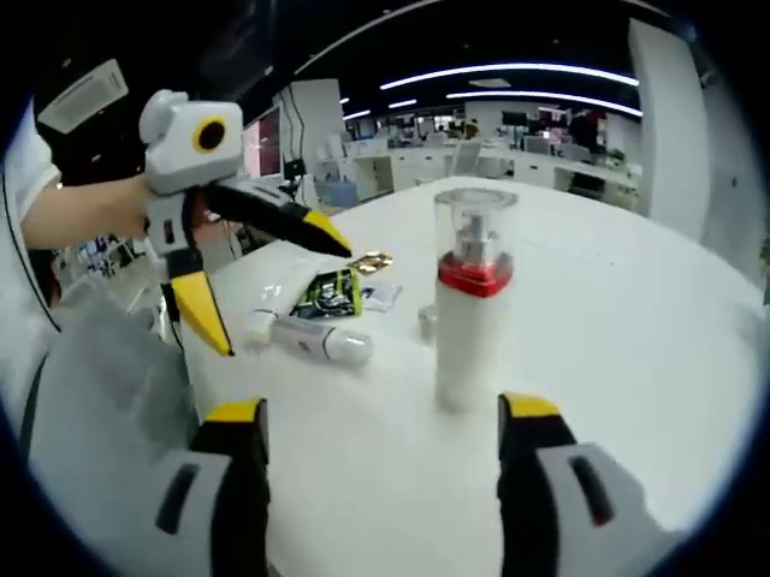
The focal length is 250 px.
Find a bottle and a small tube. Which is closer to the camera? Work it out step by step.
Bottle: pixel (474, 216), depth ≈ 11.6 cm
Small tube: pixel (325, 341), depth ≈ 24.4 cm
Comparison: 11.6 < 24.4
Closer to the camera: bottle
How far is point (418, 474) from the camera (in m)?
0.146
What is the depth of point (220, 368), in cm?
25.8
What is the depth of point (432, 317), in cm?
25.6
